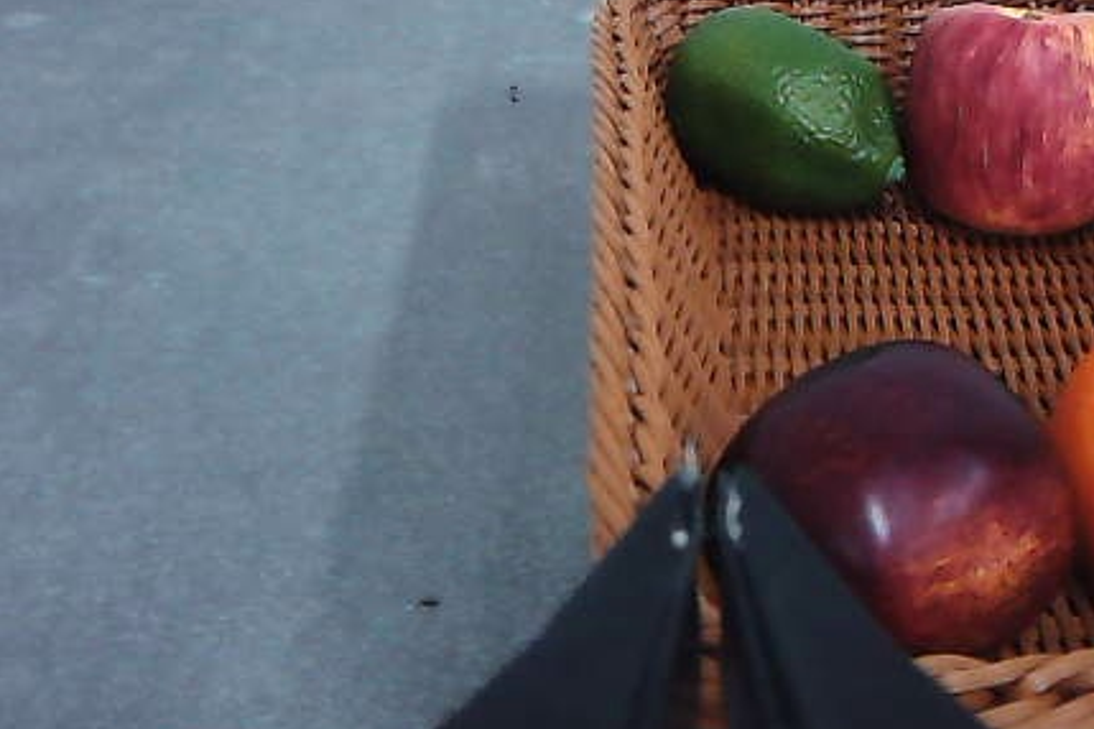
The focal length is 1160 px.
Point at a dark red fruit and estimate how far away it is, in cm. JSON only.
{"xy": [906, 488], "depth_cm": 20.0}
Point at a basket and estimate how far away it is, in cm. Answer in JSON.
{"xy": [633, 258], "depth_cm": 25.4}
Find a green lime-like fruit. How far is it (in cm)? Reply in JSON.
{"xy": [784, 110], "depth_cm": 35.0}
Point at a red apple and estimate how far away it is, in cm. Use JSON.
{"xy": [1021, 115], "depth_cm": 33.3}
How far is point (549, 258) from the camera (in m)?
0.37
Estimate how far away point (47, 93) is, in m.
0.45
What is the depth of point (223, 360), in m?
0.32
